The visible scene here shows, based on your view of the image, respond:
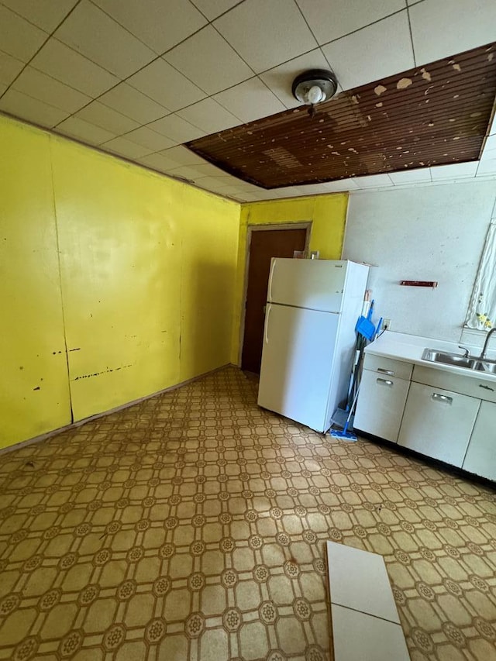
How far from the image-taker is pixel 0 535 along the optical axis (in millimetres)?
1393

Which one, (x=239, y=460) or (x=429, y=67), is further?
(x=239, y=460)

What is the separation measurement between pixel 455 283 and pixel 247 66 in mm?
2305

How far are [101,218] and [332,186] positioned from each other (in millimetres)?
2212

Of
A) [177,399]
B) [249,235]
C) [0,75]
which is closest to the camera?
[0,75]

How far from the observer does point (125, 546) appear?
4.52ft

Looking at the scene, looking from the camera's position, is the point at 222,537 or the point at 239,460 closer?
the point at 222,537

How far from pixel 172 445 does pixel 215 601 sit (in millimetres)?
1166

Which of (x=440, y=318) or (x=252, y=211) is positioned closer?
(x=440, y=318)

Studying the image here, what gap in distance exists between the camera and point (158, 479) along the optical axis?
1.84 meters

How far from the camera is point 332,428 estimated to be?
2.63 meters

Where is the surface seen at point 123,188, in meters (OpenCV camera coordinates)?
(-1.11, -1.27, 2.29)

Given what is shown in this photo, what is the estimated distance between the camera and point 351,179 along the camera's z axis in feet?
7.93

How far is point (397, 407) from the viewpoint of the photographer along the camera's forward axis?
2221mm

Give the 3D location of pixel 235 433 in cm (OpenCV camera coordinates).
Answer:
(-11, 98, 243)

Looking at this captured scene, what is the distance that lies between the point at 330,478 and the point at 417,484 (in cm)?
67

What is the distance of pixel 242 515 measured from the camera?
1.60 meters

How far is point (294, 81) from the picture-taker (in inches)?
49.0

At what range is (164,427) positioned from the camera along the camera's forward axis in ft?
8.00

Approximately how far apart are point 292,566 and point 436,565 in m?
0.80

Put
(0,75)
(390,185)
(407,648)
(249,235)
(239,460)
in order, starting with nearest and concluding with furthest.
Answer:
1. (407,648)
2. (0,75)
3. (239,460)
4. (390,185)
5. (249,235)

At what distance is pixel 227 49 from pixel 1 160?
1.61 metres

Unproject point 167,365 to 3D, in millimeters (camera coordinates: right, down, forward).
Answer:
(-955, 415, 3057)
